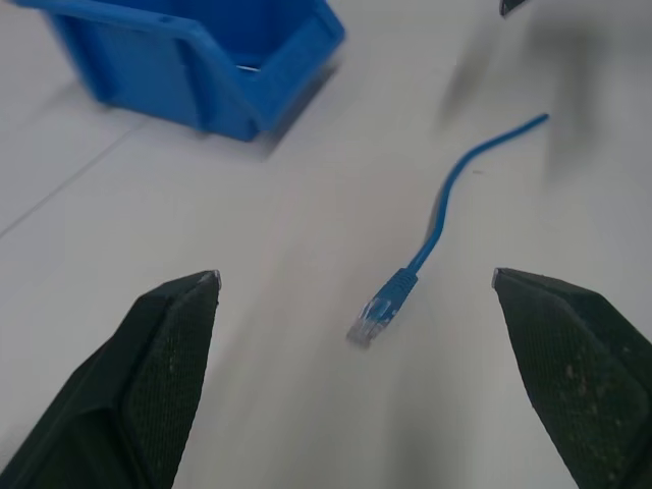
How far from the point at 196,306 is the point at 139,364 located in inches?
0.94

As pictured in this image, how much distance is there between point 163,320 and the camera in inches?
2.79

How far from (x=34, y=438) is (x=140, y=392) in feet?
0.05

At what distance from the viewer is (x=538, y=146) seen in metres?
0.26

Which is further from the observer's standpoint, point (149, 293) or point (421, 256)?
point (421, 256)

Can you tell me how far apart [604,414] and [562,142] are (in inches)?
9.56

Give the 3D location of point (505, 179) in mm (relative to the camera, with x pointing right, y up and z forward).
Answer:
(108, 40, 239)

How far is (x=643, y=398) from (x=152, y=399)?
0.07 metres

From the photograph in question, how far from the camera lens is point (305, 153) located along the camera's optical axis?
0.26m

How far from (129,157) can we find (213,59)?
0.10m

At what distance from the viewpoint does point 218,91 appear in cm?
24.3

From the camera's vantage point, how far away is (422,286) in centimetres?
19.6

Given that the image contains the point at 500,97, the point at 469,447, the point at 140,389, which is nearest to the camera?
the point at 140,389

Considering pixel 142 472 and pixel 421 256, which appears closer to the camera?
pixel 142 472

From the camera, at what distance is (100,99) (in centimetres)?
29.1

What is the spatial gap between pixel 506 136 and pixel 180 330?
0.25 metres

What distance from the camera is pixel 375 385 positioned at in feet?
0.55

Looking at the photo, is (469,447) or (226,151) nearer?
(469,447)

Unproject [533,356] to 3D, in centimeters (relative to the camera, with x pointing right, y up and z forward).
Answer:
(4.4, -2.3, 8.4)

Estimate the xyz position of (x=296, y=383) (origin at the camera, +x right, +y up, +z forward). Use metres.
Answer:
(-0.012, -0.058, 0.168)

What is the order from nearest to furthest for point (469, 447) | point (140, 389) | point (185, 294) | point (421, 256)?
point (140, 389), point (185, 294), point (469, 447), point (421, 256)

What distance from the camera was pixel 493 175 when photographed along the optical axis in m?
0.24

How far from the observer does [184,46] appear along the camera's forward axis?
0.22m
